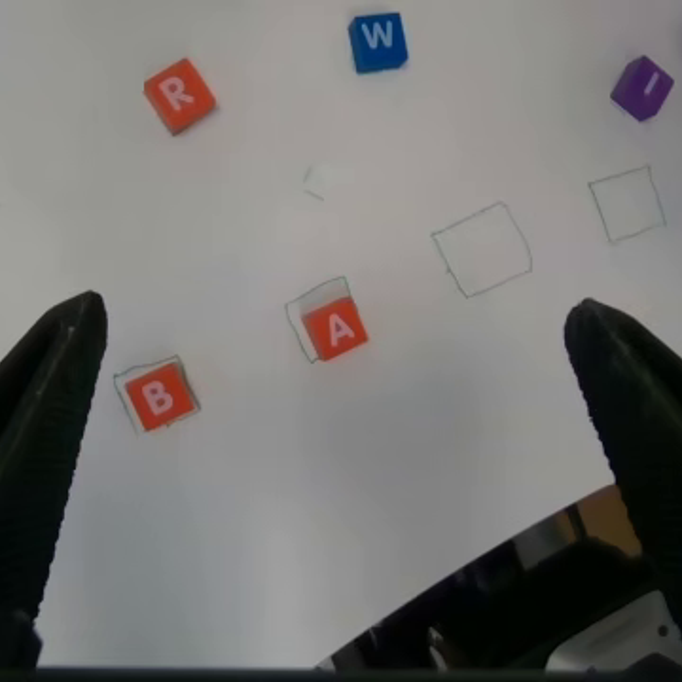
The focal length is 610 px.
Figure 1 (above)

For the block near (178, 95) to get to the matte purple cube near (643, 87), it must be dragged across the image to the right.
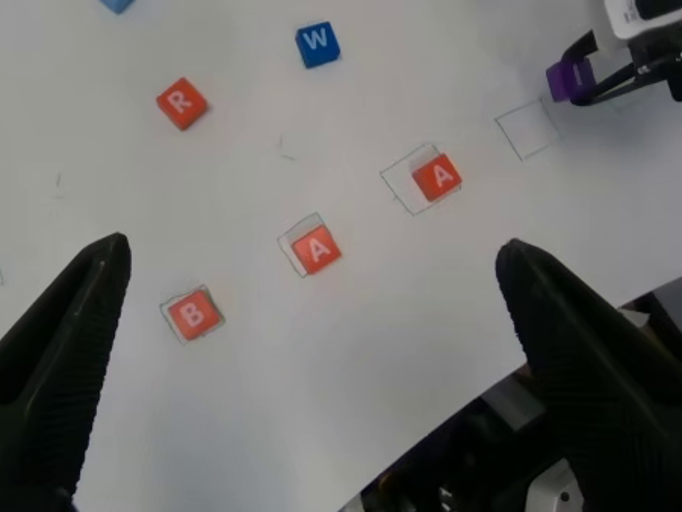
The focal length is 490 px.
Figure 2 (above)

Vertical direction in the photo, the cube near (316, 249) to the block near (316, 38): up.
